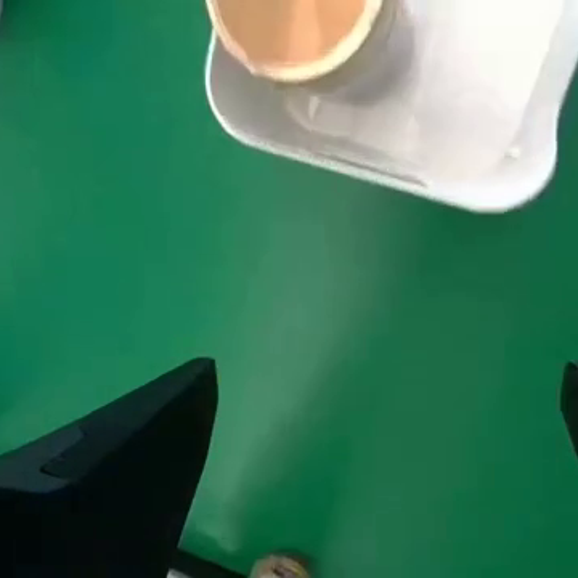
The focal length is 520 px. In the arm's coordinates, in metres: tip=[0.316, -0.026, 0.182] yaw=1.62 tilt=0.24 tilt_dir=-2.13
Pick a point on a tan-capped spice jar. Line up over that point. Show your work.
Tan-capped spice jar: pixel (291, 37)
Going straight down, the gripper lands at: (414, 257)
Error right in the image ≈ -0.035 m
Error up in the image ≈ 0.086 m
Image right, in the arm's axes = (cos(yaw), sin(yaw)) = (cos(1.62), sin(1.62)) = (-0.049, 0.999)
Image up, in the arm's axes = (-sin(yaw), cos(yaw)) = (-0.999, -0.049)
Move = error right × image right + error up × image up = -0.035 × (-0.049, 0.999) + 0.086 × (-0.999, -0.049) = (-0.084, -0.039) m
New position = tip + move = (0.316, -0.026) + (-0.084, -0.039) = (0.232, -0.065) m
Length of the move = √((-0.084)² + (-0.039)²) = 0.093 m
Already lined up (within 0.02 m)? 0.093 ≥ 0.02, so no
